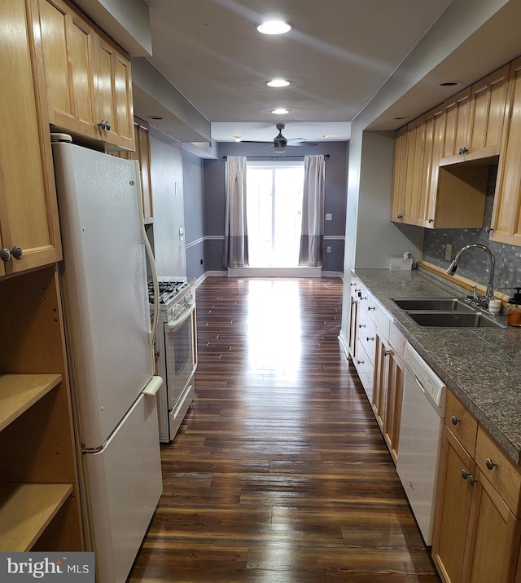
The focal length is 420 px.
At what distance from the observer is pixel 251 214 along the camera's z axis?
882 cm

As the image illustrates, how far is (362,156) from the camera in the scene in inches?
155

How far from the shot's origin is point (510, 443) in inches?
46.0

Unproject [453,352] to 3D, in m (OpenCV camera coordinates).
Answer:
(0.84, 0.27, 1.84)

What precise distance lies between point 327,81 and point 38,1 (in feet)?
6.98

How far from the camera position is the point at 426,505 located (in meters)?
1.86

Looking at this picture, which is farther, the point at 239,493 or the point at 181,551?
the point at 239,493

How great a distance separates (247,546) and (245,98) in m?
3.09

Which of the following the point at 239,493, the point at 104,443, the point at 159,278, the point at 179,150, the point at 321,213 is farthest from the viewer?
the point at 321,213

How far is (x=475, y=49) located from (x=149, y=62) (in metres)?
1.78

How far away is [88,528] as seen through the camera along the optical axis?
1.56 meters

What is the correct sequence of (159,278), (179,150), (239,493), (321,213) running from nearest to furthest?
(239,493) < (159,278) < (179,150) < (321,213)

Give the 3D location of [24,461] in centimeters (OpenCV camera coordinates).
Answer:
(-84, 61, 150)

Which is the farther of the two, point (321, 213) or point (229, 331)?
point (321, 213)

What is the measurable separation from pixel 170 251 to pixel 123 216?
3034 millimetres

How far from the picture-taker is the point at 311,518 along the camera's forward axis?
2.16 meters

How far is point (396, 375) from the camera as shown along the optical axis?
8.08ft

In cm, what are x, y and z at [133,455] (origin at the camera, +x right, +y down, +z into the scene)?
(-55, 70, 181)

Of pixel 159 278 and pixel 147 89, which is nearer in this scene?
pixel 147 89

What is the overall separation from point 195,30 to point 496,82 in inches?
59.0

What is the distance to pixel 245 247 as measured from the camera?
8.64 meters

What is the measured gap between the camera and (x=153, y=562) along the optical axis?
1.90 meters

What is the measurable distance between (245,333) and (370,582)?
3.49 metres
